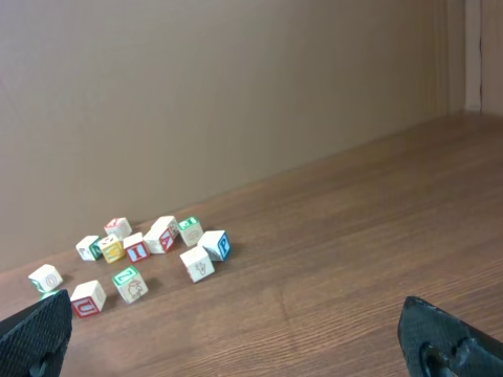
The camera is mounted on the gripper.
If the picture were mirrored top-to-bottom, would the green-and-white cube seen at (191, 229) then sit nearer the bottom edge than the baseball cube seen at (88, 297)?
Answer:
yes
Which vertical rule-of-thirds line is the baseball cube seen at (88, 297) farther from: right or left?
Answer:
right
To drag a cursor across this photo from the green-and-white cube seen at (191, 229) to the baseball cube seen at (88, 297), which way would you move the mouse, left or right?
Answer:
left
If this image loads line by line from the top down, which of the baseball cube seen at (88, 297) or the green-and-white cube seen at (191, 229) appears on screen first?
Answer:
the green-and-white cube
